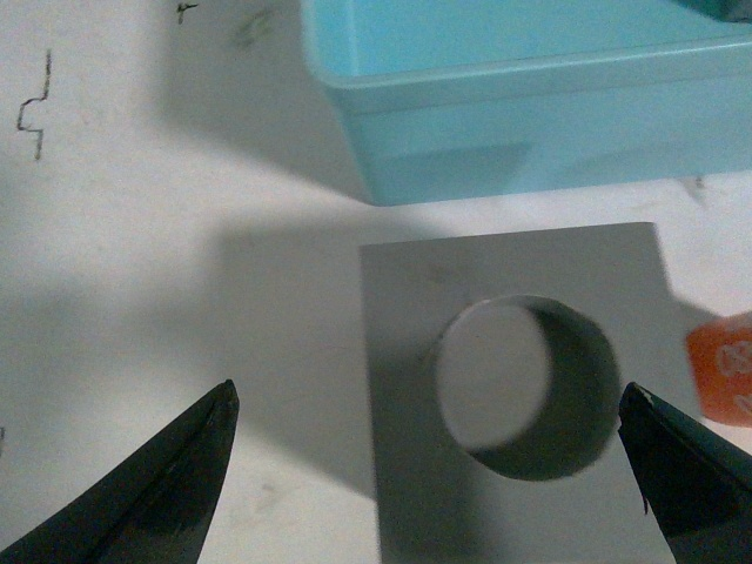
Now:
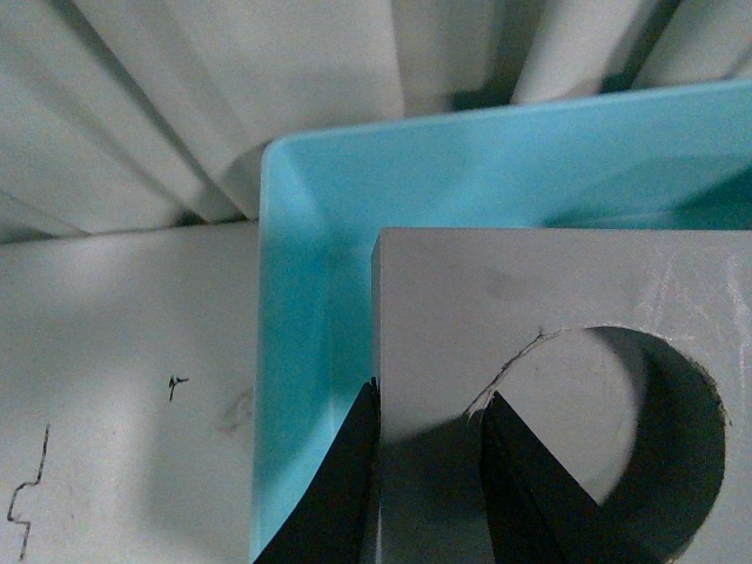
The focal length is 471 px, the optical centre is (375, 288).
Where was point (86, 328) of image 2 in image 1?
out of view
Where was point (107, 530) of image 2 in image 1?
[124, 132]
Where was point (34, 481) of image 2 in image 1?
[41, 97]
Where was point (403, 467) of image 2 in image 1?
moved
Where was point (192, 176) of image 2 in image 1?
out of view
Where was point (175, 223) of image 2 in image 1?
out of view
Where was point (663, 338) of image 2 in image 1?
moved
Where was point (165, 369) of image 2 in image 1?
out of view
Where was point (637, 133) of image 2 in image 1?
out of view
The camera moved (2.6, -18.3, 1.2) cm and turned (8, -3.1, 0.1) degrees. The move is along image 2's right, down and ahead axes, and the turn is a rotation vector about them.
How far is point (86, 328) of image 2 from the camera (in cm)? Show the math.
Match in image 1: out of view, so can't triangulate
Depth ~ 31.0 cm
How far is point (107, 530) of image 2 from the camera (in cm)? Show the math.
Match in image 1: (124, 132)
Lens distortion: small
Without the rotation = (124, 132) rotated by (-8, 3.1, -0.1) degrees = (164, 206)
Shift in y = 206 - 530 = -324 px
Pixels from centre = 206 - 288 = -82 px
Depth = (focal length * move down - pixels from centre * move ahead) / shift = (471 * (-18.3) - (-82) * 1.2) / (-324) = (-8619.3 - (-98.4)) / (-324) = -8520.9 / (-324) = 26.3 cm
